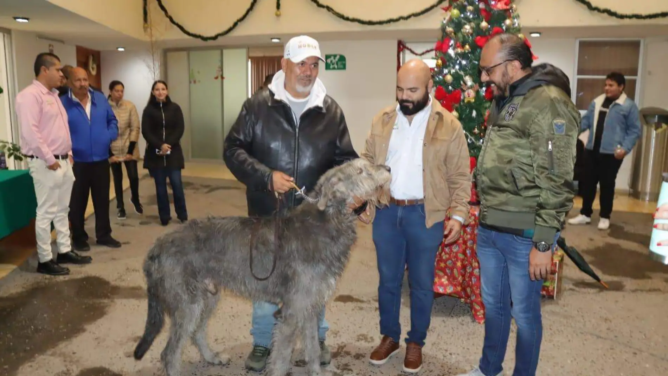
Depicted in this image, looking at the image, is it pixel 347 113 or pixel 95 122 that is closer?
pixel 95 122

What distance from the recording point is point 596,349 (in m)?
3.56

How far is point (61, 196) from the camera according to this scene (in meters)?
4.93

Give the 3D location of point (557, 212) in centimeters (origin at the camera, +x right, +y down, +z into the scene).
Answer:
(98, 11, 227)

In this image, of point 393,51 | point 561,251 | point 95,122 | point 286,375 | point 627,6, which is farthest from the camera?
point 393,51

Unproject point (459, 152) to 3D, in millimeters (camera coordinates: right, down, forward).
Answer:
(722, -206, 2982)

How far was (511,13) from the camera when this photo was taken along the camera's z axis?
14.6 feet

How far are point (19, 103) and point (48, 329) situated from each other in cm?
208

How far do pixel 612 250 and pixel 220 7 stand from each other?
27.2ft

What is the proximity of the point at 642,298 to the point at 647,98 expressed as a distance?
6.51m

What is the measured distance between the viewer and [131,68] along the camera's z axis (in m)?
13.0

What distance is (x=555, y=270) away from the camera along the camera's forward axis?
428 cm

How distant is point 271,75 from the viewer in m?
6.18

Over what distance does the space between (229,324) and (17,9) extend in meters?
5.63

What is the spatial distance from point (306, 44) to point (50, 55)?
3.11 metres

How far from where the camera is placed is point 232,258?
2779 millimetres

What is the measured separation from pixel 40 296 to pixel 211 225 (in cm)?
246

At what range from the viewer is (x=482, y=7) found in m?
4.36

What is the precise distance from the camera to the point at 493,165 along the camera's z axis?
8.10ft

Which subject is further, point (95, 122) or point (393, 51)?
point (393, 51)

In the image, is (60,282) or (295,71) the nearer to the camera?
(295,71)

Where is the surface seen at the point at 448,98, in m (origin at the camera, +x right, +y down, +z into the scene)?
(0.98, -0.77, 4.43)

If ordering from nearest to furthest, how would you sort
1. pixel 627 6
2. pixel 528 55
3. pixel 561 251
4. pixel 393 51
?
1. pixel 528 55
2. pixel 561 251
3. pixel 627 6
4. pixel 393 51
